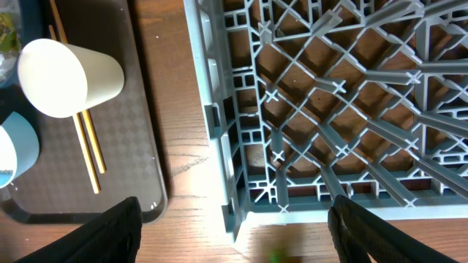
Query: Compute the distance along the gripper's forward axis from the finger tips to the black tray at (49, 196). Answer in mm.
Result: Something like 228 millimeters.
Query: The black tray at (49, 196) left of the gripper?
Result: Yes.
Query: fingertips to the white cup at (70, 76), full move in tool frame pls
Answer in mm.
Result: Measured from the fingertips in the gripper's frame, the white cup at (70, 76) lies 158 millimeters to the left, 24 millimeters up and 158 millimeters forward.
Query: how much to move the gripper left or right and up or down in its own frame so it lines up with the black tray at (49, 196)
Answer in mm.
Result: Move 298 millimeters to the left and 185 millimeters down.
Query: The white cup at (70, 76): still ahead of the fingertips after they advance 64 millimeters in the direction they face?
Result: Yes.
